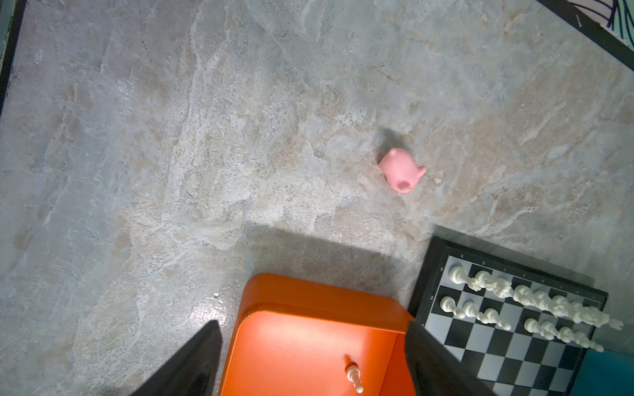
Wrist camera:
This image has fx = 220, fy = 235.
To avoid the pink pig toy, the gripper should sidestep left.
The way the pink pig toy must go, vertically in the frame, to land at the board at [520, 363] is down.
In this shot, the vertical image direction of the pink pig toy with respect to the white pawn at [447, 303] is up.
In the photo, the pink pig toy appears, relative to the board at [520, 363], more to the left.
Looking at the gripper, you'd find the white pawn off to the right in this shot.
